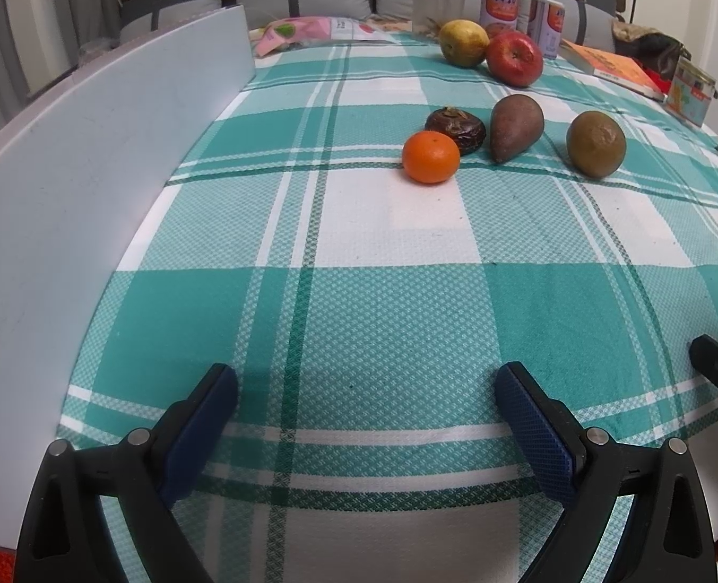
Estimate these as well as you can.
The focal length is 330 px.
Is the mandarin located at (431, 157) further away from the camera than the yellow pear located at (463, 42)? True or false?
false
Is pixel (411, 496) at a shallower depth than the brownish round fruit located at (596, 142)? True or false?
true
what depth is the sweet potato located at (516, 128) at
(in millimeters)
roughly 175 mm
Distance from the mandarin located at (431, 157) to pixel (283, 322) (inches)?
roughly 4.5 in
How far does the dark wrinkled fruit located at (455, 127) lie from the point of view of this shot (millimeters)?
roughly 184 mm
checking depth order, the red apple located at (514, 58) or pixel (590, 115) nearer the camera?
pixel (590, 115)
